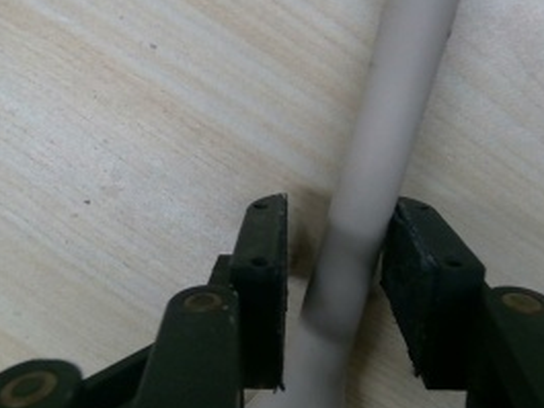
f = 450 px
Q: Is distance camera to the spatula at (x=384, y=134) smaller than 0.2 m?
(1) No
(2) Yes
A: (2)
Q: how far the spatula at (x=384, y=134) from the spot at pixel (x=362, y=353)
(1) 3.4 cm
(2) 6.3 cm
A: (2)
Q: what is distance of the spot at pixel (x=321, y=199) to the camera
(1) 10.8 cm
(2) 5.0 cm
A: (1)
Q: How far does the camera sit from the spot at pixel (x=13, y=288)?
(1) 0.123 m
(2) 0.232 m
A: (1)
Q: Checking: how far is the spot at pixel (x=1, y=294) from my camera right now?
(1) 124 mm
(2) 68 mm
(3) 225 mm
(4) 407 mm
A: (1)
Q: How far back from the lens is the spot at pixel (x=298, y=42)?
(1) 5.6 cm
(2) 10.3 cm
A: (2)
